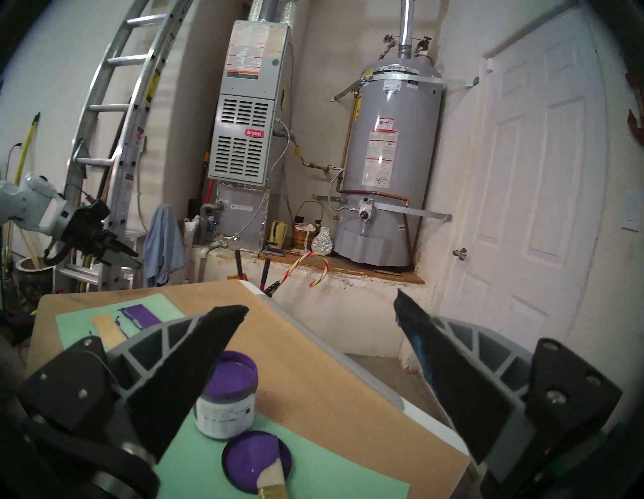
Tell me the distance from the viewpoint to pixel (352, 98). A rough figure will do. 202 centimetres, roughly.
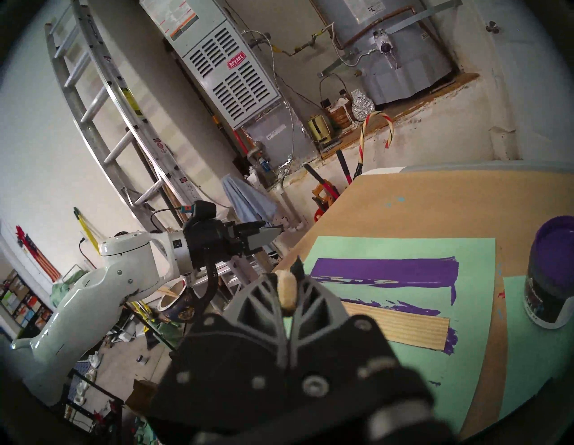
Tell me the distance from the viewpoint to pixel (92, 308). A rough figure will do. 25 centimetres, roughly.
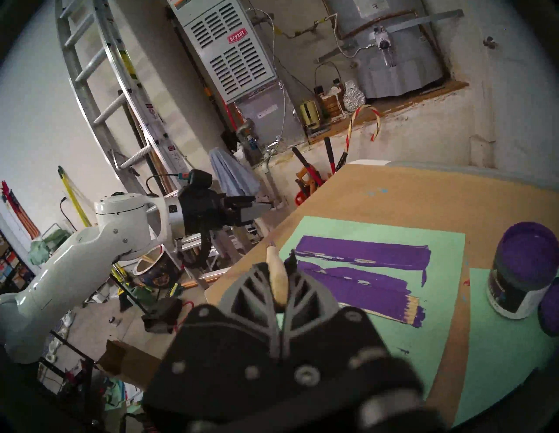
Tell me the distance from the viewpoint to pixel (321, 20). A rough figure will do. 123 centimetres, roughly.
